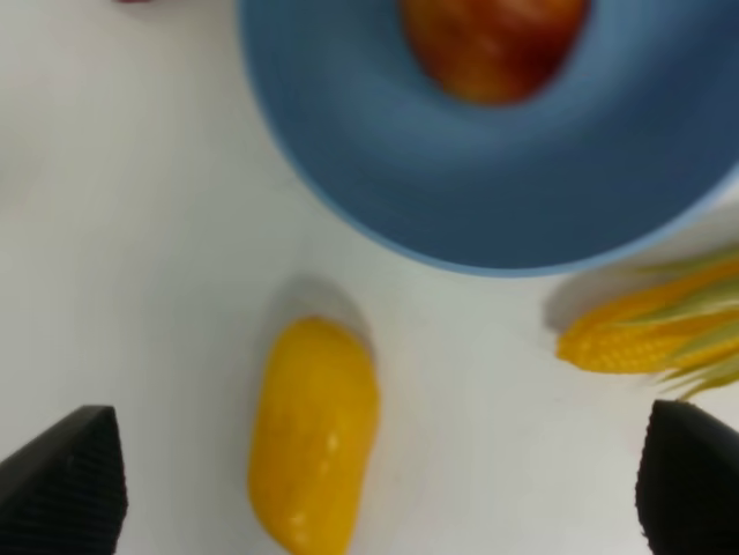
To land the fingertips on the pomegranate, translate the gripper 4.4 centimetres right, 5.4 centimetres up and 18.7 centimetres forward.
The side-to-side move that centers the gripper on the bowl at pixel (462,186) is 4.1 centimetres right.
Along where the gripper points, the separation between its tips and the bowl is 21.7 centimetres.
